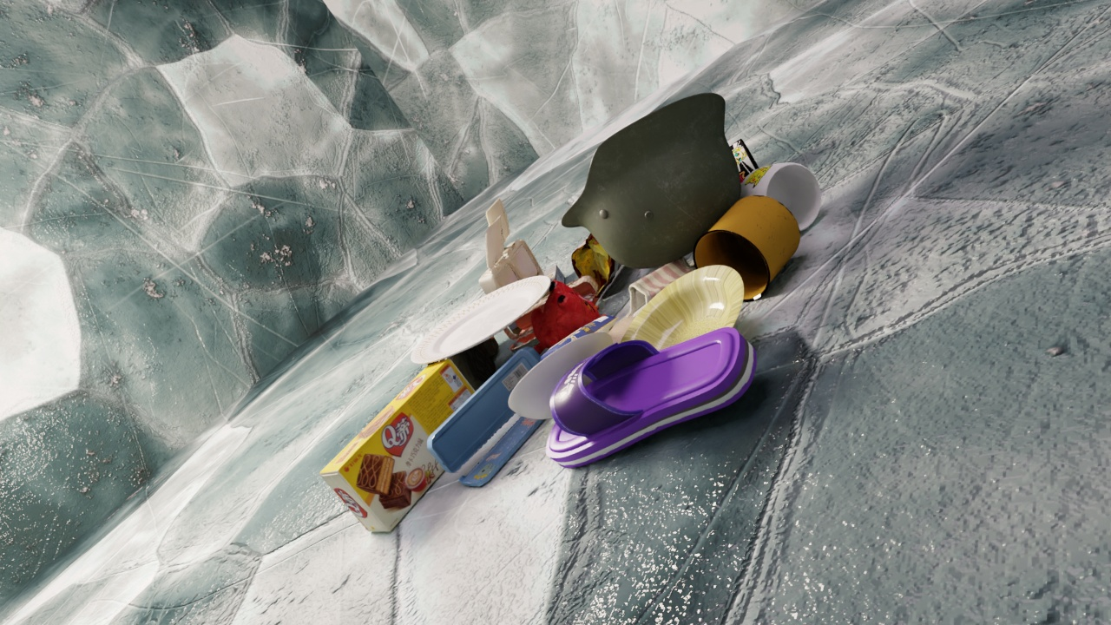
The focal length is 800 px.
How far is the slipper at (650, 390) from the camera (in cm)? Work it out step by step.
Opposite edges: (547, 439), (754, 351)
Physical span across the view ≈ 23.1 cm
Apparent span = √((754 - 547)² + (439 - 351)²) = 225 px
Distance from the camera = focal length × physical span / apparent span = 800 × 23.1 / 225 = 82.1 cm
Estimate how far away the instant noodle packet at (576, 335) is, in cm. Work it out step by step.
Opposite edges: (542, 353), (614, 318)
Physical span across the view ≈ 10.3 cm
Apparent span = √((614 - 542)² + (353 - 318)²) = 80 px
Distance from the camera = focal length × physical span / apparent span = 800 × 10.3 / 80 = 103.0 cm
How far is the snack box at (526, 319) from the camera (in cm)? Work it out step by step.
Opposite edges: (563, 274), (513, 338)
Physical span across the view ≈ 15.1 cm
Apparent span = √((563 - 513)² + (338 - 274)²) = 81 px
Distance from the camera = focal length × physical span / apparent span = 800 × 15.1 / 81 = 149.1 cm
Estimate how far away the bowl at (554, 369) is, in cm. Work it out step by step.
Opposite edges: (595, 332), (524, 417)
Physical span across the view ≈ 13.4 cm
Apparent span = √((595 - 524)² + (417 - 332)²) = 111 px
Distance from the camera = focal length × physical span / apparent span = 800 × 13.4 / 111 = 96.6 cm
